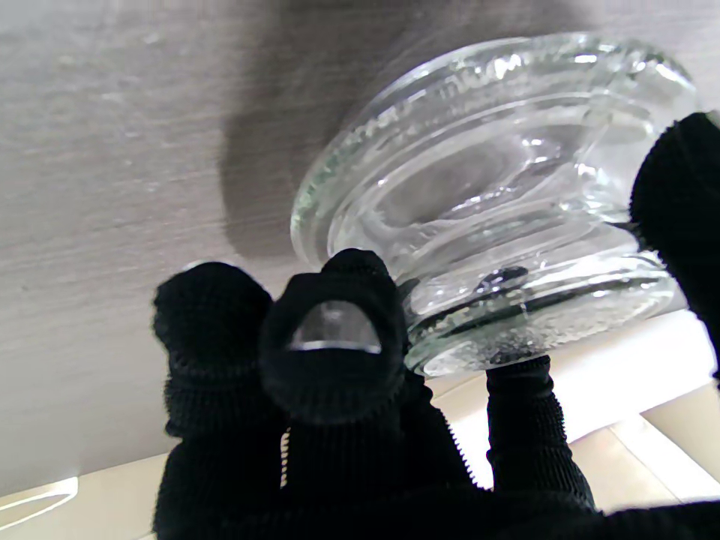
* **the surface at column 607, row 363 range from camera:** 330 mm
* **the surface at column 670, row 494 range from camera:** 282 mm
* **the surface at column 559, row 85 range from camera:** 72 mm
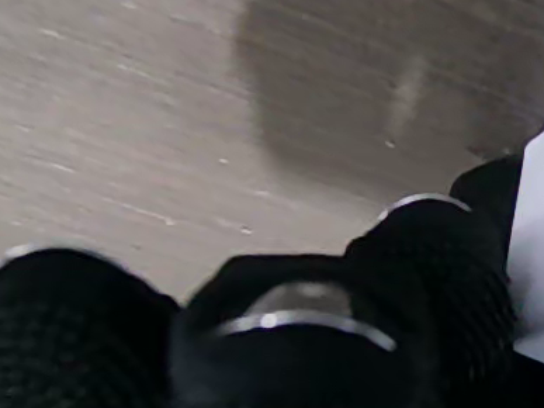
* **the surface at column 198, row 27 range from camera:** 104 mm
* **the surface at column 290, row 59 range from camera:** 104 mm
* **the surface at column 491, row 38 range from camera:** 90 mm
